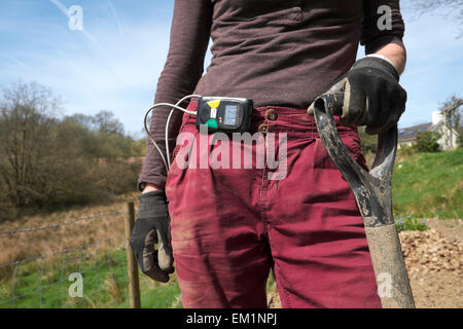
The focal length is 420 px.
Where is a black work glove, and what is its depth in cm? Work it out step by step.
Location: (369, 96)
Edge pixels: (312, 103), (405, 94)
Apparent size = sqrt((405 - 312)**2 + (103 - 94)**2) = 93 px
Real size ~ 15.1 cm
Depth = focal length * real size / apparent size = 420 * 15.1 / 93 = 68.2 cm
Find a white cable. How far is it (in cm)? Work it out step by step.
Location: (167, 142)
Edge pixels: (166, 171), (188, 95)
Apparent size = sqrt((188 - 166)**2 + (171 - 95)**2) = 79 px
Real size ~ 17.4 cm
Depth = focal length * real size / apparent size = 420 * 17.4 / 79 = 92.5 cm
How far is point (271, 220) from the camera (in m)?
0.717
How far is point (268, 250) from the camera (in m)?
0.749
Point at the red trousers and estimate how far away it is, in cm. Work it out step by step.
Location: (269, 220)
Edge pixels: (172, 167), (376, 284)
Apparent size = sqrt((376 - 172)**2 + (284 - 167)**2) = 235 px
Real size ~ 40.3 cm
Depth = focal length * real size / apparent size = 420 * 40.3 / 235 = 72.0 cm
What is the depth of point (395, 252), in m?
0.647
